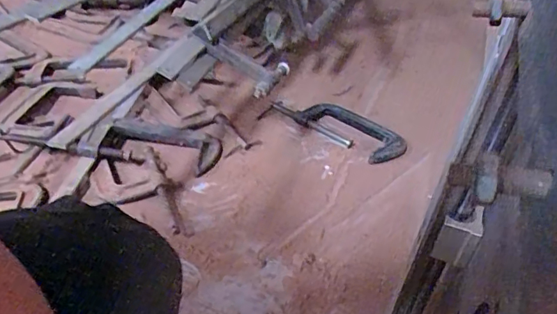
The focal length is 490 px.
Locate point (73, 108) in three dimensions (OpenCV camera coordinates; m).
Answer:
(-0.415, -0.097, 1.050)

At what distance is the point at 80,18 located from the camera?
134.2 centimetres

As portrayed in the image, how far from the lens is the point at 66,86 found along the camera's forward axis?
109.2cm

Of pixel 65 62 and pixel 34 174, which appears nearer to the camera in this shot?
pixel 34 174

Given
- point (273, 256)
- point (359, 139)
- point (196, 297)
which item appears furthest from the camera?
point (359, 139)

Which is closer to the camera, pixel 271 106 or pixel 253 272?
pixel 253 272

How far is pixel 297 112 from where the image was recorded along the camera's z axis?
3.502 ft

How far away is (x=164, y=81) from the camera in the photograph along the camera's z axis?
1.077 m

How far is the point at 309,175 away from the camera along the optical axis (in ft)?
3.085

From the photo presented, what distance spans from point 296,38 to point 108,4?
1.810 ft

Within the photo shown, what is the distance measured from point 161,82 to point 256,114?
0.210 metres

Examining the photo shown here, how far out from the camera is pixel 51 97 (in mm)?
1064

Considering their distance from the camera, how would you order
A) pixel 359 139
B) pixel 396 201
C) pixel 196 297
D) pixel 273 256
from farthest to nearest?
pixel 359 139, pixel 396 201, pixel 273 256, pixel 196 297

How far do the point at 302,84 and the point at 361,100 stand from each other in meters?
0.159

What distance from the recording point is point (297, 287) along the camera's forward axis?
736 mm

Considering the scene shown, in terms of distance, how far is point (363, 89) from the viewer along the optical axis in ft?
4.025

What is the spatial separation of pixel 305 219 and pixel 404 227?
16.9cm

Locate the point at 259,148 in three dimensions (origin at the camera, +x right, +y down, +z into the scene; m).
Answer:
(-0.037, -0.016, 0.994)

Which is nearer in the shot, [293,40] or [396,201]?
[396,201]

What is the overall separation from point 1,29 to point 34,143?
53.9 cm

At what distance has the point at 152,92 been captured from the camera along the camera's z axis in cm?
108.0

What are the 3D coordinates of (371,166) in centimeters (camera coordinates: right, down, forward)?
(18.5, 1.9, 96.3)

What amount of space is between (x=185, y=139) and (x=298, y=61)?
1.353ft
